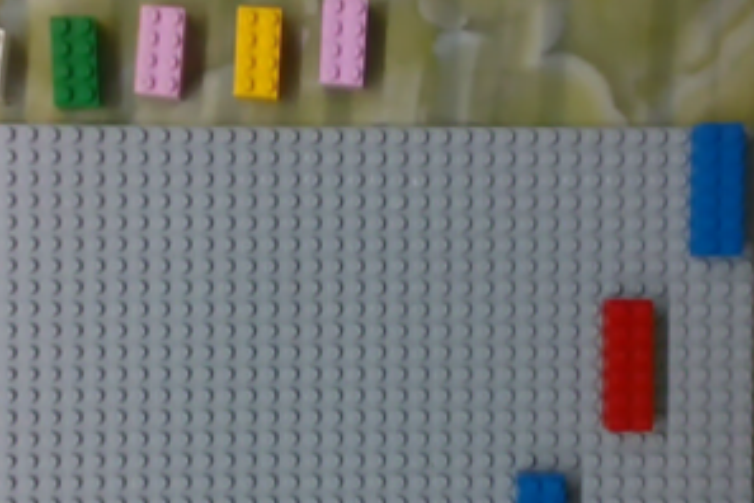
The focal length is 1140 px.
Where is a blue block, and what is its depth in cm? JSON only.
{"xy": [717, 240], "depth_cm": 41.3}
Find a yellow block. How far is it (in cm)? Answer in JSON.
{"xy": [260, 16], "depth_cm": 41.5}
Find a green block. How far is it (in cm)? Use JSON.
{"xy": [74, 29], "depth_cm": 41.2}
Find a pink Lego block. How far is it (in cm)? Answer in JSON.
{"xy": [343, 29], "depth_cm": 41.6}
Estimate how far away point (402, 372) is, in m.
0.421
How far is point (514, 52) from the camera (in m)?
0.425
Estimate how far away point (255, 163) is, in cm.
42.2
